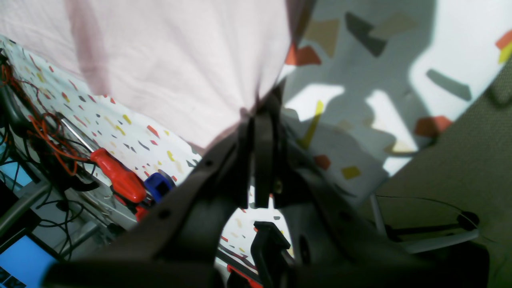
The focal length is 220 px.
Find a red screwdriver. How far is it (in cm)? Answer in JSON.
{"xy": [127, 185], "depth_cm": 29.9}
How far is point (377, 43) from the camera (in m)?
0.080
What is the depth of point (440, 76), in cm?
7.8
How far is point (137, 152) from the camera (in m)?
0.260
